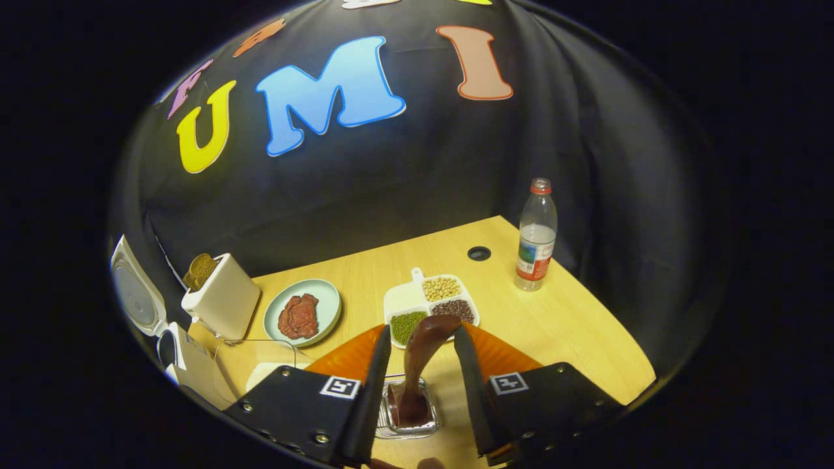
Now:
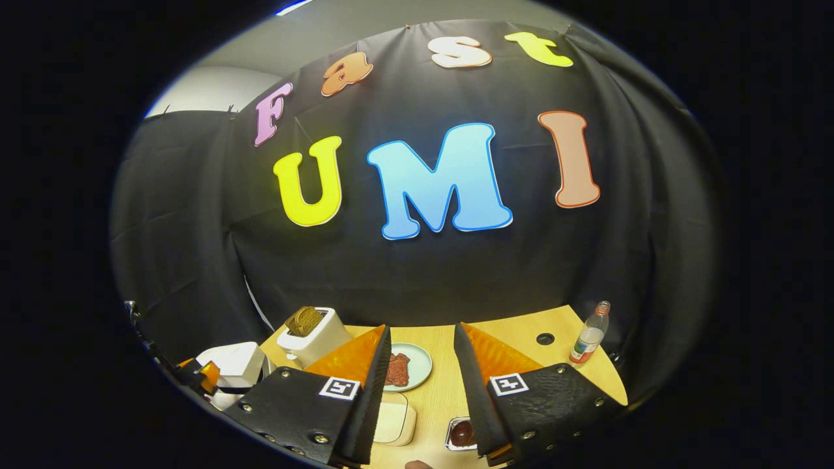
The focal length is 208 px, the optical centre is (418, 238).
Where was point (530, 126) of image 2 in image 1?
[426, 36]
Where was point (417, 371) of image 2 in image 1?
[326, 314]
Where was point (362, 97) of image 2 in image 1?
[266, 47]
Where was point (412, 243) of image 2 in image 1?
[298, 155]
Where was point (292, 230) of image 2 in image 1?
[191, 184]
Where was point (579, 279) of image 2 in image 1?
[506, 182]
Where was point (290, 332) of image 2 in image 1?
[191, 290]
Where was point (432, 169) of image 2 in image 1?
[317, 78]
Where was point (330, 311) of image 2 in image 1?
[225, 256]
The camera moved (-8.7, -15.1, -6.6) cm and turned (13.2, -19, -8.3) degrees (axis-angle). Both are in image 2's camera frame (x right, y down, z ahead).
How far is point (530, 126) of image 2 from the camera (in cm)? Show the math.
In image 1: (426, 36)
Lens distortion: too large to triangulate
Depth ≈ 39.8 cm
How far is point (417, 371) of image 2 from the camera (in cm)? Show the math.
In image 1: (326, 314)
Lens distortion: too large to triangulate
Depth ≈ 43.4 cm
